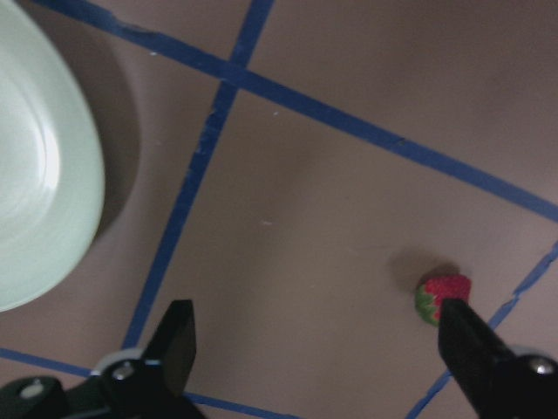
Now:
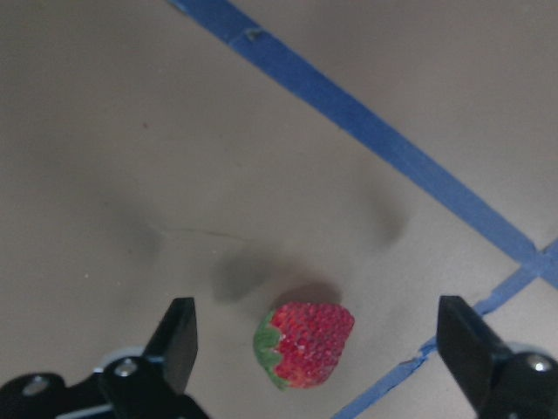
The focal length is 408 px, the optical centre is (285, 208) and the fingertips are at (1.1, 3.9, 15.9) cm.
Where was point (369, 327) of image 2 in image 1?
[479, 284]
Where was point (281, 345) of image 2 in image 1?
[435, 301]
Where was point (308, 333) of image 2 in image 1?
[449, 292]
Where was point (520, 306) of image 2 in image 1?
out of view
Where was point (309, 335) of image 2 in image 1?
[450, 293]
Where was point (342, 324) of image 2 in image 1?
[465, 284]
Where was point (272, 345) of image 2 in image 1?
[430, 302]
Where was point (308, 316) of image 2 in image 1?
[446, 283]
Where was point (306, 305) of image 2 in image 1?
[442, 277]
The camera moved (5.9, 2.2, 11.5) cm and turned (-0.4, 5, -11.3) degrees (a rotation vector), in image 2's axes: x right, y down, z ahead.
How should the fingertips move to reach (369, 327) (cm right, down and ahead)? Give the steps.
Same point in image 1: (479, 284)
Lens distortion: small
Without the rotation = (479, 284) rotated by (0.4, -5, 11.3) degrees = (420, 310)
Disparity in x = 420 - 369 = 51 px
Pixels from centre = 420 - 285 = 135 px
Depth = (focal length * move right - pixels from centre * move ahead) / disparity = (408 * 5.9 - 135 * 11.5) / 51 = (2407.2 - 1552.5) / 51 = 854.7 / 51 = 16.8 cm
Right of the camera = (x - centre x) * depth / focal length = (369 - 285) * 16.8 / 408 = 3.5 cm
Down from the camera = (y - centre y) * depth / focal length = (327 - 208) * 16.8 / 408 = 4.9 cm
Offset = (right, down, depth) - fingertips = (3.5, 4.9, 16.8) - (1.1, 3.9, 15.9) = (2.4, 1.0, 0.9) cm
Is that point where the fingertips would close? maybe
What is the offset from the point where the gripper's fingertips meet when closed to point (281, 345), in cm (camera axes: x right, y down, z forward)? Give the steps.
Same point in image 1: (435, 301)
Lens distortion: small
Without the rotation = (435, 301) rotated by (0.4, -5, 11.3) degrees = (376, 319)
Disparity in x = 376 - 281 = 95 px
Pixels from centre = 376 - 285 = 91 px
Depth = (focal length * move right - pixels from centre * move ahead) / disparity = (408 * 5.9 - 91 * 11.5) / 95 = (2407.2 - 1046.5) / 95 = 1360.7 / 95 = 14.3 cm
Right of the camera = (x - centre x) * depth / focal length = (281 - 285) * 14.3 / 408 = -0.1 cm
Down from the camera = (y - centre y) * depth / focal length = (345 - 208) * 14.3 / 408 = 4.8 cm
Offset = (right, down, depth) - fingertips = (-0.1, 4.8, 14.3) - (1.1, 3.9, 15.9) = (-1.2, 0.9, -1.6) cm
Is that point where the fingertips would close? yes
